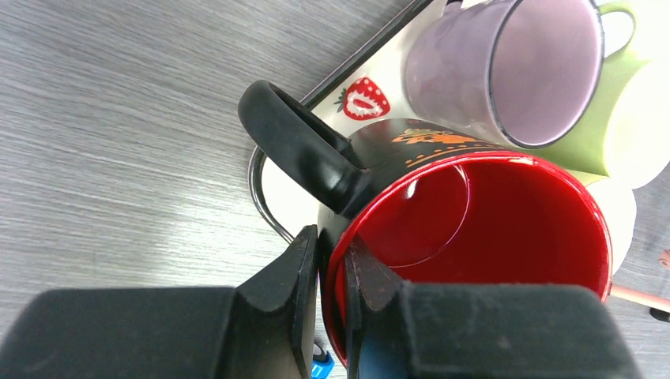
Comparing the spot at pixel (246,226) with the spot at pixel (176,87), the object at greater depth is the spot at pixel (246,226).
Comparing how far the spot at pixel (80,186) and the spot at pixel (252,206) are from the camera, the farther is the spot at pixel (252,206).
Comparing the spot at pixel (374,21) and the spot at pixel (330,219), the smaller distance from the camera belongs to the spot at pixel (330,219).
